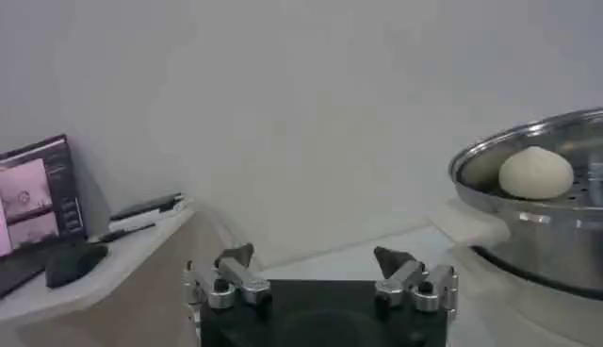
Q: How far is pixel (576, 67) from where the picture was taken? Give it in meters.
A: 0.583
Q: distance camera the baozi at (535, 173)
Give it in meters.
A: 0.373
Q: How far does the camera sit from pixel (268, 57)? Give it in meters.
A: 0.654
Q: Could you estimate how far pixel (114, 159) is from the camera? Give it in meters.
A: 0.742
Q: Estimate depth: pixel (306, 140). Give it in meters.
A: 0.690
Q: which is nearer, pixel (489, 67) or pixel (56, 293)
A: pixel (56, 293)
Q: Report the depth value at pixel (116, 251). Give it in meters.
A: 0.565
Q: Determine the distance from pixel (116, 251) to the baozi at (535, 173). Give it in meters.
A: 0.665
